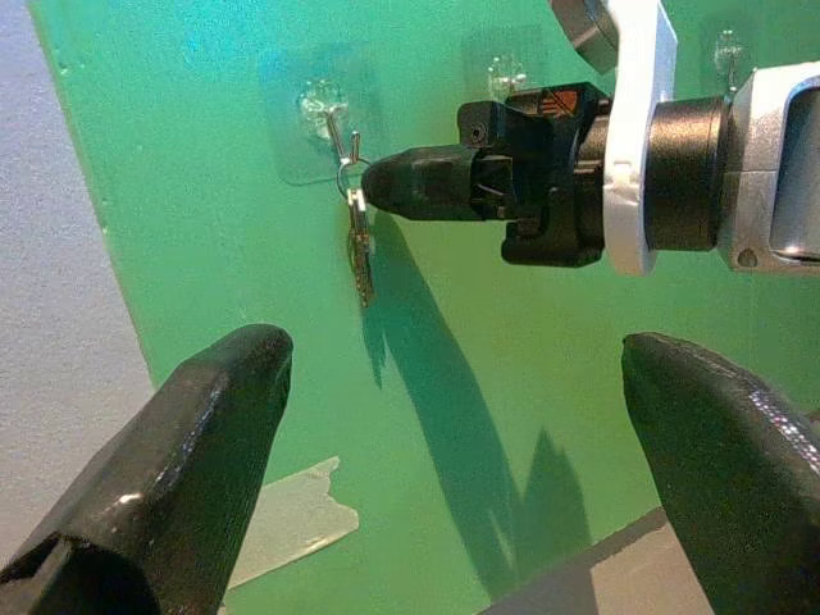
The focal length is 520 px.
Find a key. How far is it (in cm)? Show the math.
Pixel: (356, 205)
Endpoints: (354, 188), (363, 307)
Apparent size = √((363 - 354)² + (307 - 188)²) = 119 px
Actual size ≈ 5.1 cm
Distance = focal length × actual size / apparent size = 520 × 5.1 / 119 = 22.3 cm
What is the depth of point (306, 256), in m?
0.215
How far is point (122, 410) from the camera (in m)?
0.200
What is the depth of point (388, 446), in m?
0.252
